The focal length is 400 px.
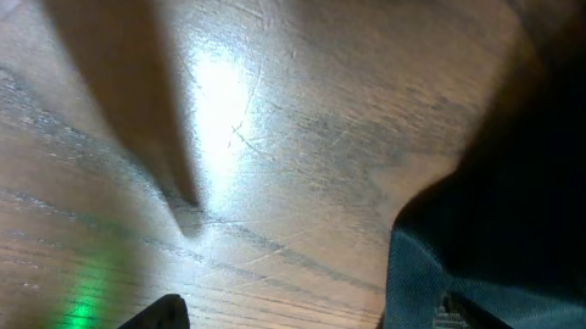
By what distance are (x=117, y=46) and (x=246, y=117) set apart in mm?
25

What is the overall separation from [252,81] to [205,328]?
10.2 cm

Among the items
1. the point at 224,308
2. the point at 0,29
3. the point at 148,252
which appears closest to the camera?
the point at 0,29

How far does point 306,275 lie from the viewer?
0.121m

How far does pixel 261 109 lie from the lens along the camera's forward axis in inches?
3.06

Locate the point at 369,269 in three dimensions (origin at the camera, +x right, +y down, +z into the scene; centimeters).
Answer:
(2.4, 3.3, 12.3)

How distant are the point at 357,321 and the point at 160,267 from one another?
0.078 meters

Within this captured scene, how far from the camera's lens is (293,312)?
0.137 m

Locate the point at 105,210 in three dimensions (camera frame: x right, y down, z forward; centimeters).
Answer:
(-4.3, 1.1, 9.4)

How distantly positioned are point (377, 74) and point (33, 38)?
2.28 inches

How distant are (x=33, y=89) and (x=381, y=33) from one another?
6.1cm

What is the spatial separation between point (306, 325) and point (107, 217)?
0.085 m

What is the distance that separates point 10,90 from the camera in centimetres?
7.1

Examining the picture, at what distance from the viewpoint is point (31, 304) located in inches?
4.66

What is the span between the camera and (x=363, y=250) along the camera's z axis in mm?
115

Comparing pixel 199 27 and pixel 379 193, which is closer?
pixel 199 27

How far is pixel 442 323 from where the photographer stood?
3.59 inches

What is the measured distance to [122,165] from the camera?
0.084 meters

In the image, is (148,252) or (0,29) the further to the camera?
(148,252)

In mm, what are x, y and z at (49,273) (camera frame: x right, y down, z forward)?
(-66, 30, 109)

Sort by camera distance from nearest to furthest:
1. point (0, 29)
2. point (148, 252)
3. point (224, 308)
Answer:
point (0, 29), point (148, 252), point (224, 308)

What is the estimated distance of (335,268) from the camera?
0.120 m

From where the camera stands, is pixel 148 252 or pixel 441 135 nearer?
pixel 441 135
